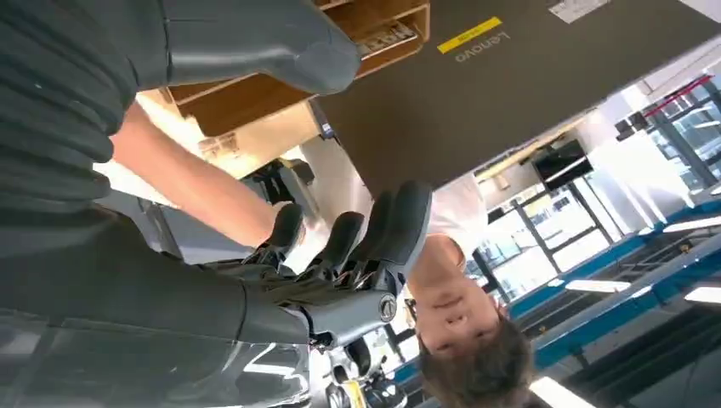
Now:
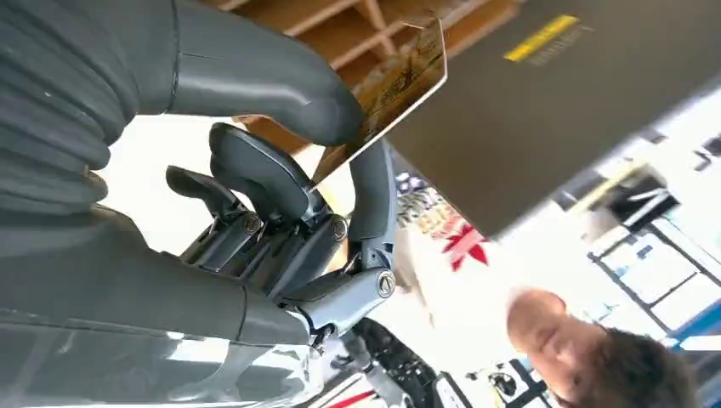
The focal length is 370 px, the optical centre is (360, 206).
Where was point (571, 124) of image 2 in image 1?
[472, 127]
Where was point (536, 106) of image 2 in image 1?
[451, 104]
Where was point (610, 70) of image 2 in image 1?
[514, 83]
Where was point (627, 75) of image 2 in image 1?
[525, 91]
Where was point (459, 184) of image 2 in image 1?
[374, 165]
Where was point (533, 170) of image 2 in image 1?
[434, 163]
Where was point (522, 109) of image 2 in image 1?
[439, 103]
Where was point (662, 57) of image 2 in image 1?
[554, 81]
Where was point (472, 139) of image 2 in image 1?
[393, 124]
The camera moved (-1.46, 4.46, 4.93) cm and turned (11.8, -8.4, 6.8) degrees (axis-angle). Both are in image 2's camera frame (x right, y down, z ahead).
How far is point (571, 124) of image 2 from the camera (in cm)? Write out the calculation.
Same point in image 1: (472, 127)
Lens distortion: small
With the camera's turn undone = (472, 127) rotated by (-11.8, 8.4, -6.8) degrees = (524, 186)
Disparity in y = 186 - 124 = 62 px
Pixels from centre = 186 - 206 = -20 px
Depth = (focal length * move down - pixels from centre * move ahead) / disparity = (370 * 4.46 - (-20) * 4.93) / 62 = (1650.2 - (-98.6)) / 62 = 1748.8 / 62 = 28.2 cm
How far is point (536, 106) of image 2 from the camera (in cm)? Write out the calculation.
Same point in image 1: (451, 104)
Lens distortion: small
With the camera's turn undone = (451, 104) rotated by (-11.8, 8.4, -6.8) degrees = (498, 167)
Disparity in y = 167 - 106 = 61 px
Pixels from centre = 167 - 206 = -39 px
Depth = (focal length * move down - pixels from centre * move ahead) / disparity = (370 * 4.46 - (-39) * 4.93) / 61 = (1650.2 - (-192.27)) / 61 = 1842.47 / 61 = 30.2 cm
